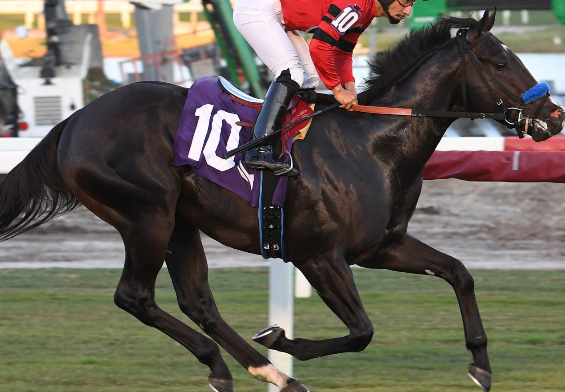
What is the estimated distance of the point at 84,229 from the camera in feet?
59.7

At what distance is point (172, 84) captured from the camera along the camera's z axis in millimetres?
8626

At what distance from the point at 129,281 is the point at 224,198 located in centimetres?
59

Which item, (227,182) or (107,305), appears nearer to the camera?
(227,182)

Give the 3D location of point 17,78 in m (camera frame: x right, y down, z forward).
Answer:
(-2.83, -1.25, 22.14)

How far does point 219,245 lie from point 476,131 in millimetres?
9193

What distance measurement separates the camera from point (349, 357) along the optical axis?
10006mm

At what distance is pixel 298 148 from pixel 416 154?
1.58ft

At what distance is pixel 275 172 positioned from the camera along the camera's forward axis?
25.9 ft

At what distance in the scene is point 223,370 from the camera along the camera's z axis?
8.29m

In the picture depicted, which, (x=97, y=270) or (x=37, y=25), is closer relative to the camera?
(x=97, y=270)

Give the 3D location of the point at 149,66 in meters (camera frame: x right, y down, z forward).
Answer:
(-1.78, -1.73, 27.82)

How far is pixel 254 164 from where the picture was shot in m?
7.87

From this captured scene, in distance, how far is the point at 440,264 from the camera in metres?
8.26

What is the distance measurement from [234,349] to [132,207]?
2.33 ft

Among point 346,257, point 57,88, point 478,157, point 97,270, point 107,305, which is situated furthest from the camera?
point 57,88

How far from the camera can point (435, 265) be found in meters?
8.26

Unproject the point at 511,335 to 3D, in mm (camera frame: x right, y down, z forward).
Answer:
(1171, 714, 10623)

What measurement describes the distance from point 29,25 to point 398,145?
3988cm

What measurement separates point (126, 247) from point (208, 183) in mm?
519

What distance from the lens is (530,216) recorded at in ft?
61.8

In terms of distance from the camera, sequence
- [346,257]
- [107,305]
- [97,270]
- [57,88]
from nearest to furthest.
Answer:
[346,257] → [107,305] → [97,270] → [57,88]

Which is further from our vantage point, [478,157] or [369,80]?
[478,157]
